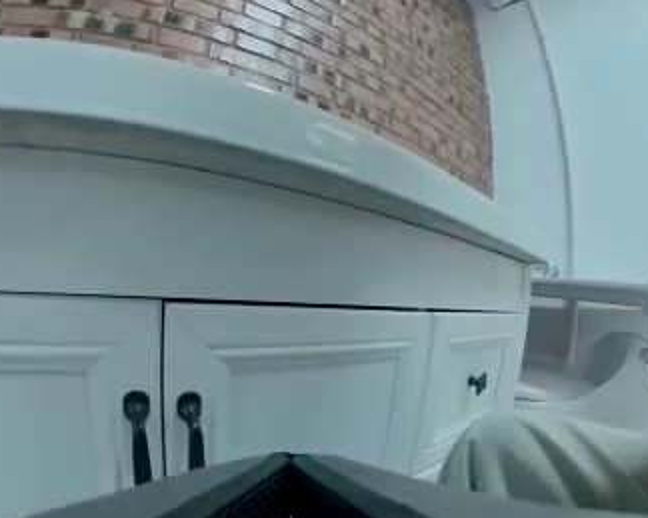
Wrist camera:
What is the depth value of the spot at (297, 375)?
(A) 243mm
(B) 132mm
A
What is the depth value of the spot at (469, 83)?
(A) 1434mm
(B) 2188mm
A
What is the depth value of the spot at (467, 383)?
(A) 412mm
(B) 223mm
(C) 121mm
A
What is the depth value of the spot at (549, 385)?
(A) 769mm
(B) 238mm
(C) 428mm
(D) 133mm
A
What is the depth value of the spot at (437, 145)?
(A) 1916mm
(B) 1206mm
B
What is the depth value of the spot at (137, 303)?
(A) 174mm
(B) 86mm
A
